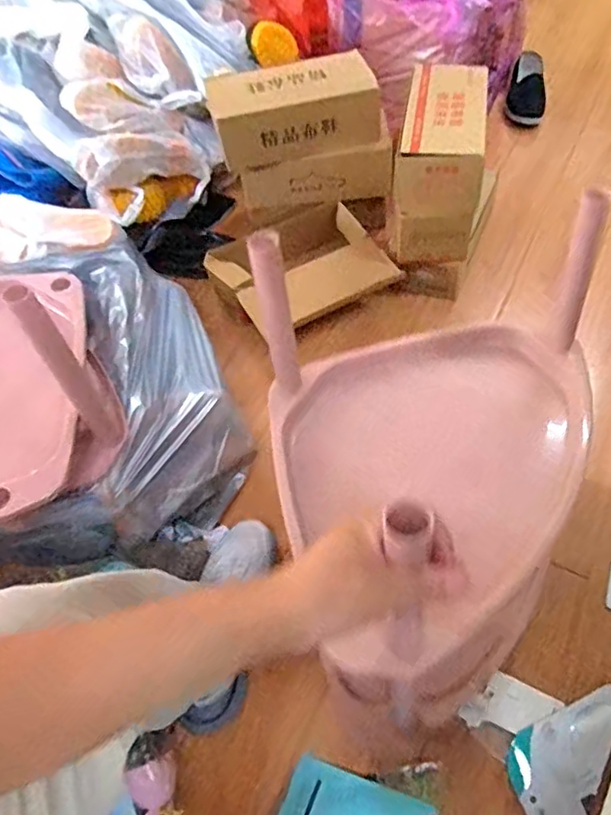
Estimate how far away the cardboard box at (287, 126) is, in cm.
119.5
